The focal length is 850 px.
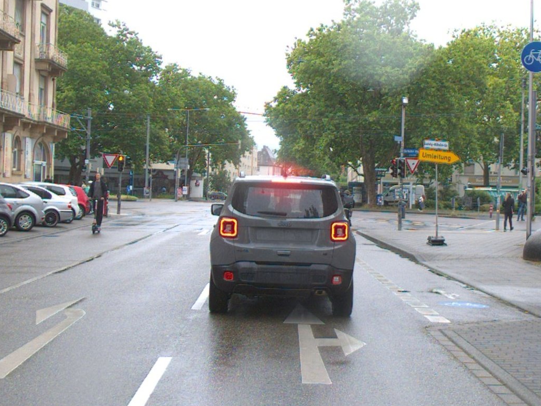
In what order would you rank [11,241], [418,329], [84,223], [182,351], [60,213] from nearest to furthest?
[182,351] < [418,329] < [11,241] < [60,213] < [84,223]

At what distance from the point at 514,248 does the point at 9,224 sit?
14.6 meters

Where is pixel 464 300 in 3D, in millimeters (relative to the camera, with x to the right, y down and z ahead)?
(2938, 1401, 12714)

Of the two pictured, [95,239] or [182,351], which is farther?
[95,239]

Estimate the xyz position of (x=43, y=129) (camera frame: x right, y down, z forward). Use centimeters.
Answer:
(-1307, -405, 4933)

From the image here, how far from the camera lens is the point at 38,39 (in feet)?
166

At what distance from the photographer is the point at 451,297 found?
13.1 meters

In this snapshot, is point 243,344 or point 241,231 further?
point 241,231

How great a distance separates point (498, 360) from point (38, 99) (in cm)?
4637

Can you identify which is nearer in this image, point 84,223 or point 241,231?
point 241,231

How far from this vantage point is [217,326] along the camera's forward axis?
9664 millimetres

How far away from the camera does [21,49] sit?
155 feet

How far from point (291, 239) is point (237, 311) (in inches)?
50.0

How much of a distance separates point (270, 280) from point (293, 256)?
384 mm

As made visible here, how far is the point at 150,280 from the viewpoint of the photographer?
46.7 ft

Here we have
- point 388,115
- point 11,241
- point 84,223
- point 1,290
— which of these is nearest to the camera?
point 1,290

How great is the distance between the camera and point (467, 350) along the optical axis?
841cm

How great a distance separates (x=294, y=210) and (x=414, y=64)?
69784 millimetres

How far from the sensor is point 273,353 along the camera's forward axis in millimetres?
7998

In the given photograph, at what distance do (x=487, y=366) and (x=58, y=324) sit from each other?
4724mm

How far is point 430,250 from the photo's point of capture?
22.3 m

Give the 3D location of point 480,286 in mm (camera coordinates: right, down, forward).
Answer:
(3662, 1387, 14646)

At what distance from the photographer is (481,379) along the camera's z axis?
711cm
